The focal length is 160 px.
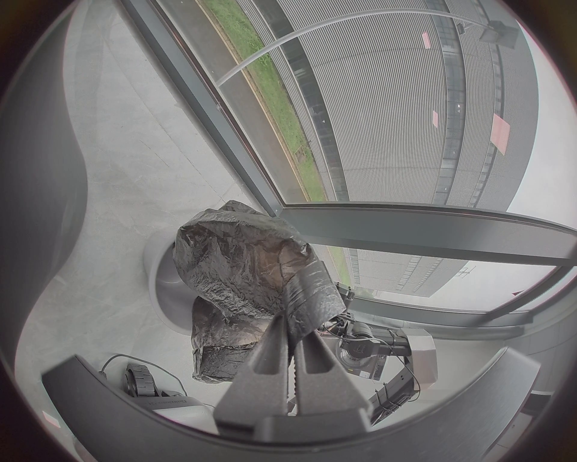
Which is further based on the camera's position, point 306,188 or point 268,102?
point 306,188

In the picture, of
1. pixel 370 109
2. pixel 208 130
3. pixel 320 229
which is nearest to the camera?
pixel 370 109

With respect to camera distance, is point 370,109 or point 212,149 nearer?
point 370,109

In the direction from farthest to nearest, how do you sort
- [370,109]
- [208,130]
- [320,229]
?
[320,229]
[208,130]
[370,109]

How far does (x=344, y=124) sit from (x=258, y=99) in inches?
10.20

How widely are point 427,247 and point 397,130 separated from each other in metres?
0.35

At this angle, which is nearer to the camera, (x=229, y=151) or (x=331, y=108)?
(x=331, y=108)

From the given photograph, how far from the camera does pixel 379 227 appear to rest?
1.591 feet

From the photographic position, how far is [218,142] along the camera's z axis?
1.492 feet

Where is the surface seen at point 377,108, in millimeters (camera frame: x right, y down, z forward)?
(211, -293, 279)

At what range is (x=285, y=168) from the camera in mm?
565

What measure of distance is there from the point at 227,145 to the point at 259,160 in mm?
145

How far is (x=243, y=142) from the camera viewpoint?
0.50 meters

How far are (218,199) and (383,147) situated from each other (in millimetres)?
534

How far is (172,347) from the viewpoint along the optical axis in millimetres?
369

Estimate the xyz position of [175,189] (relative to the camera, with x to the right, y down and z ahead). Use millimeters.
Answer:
(-319, -119, 376)

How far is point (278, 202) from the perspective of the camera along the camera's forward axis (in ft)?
2.34

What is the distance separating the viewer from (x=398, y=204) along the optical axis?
0.48 metres

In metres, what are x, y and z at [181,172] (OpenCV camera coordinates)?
(-0.311, -0.173, 0.381)

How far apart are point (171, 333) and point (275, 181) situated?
0.68 meters

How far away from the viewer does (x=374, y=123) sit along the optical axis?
1.022 feet

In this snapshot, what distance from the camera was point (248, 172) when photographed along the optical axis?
550 millimetres

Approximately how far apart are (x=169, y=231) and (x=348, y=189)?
0.59 metres
